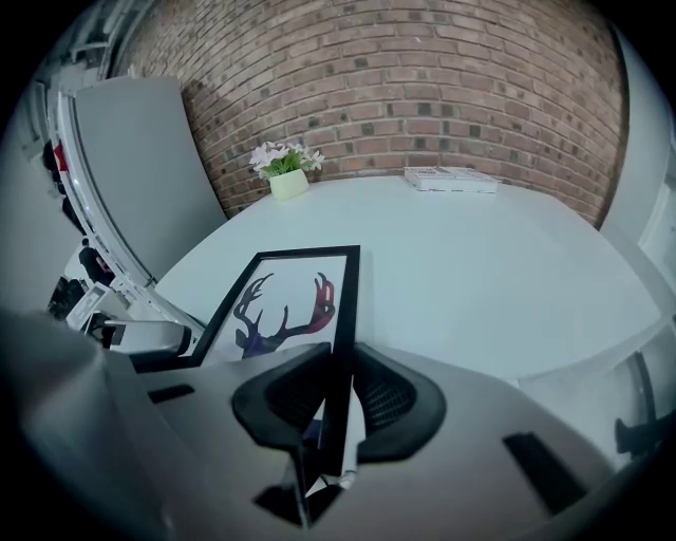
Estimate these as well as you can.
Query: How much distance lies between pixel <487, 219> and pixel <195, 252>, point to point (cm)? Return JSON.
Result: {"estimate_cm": 64.3}
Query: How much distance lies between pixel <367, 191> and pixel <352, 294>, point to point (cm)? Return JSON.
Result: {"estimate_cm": 35.1}
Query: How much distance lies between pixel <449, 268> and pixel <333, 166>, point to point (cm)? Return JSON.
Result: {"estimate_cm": 57.9}
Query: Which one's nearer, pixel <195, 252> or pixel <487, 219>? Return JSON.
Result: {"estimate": "pixel <487, 219>"}
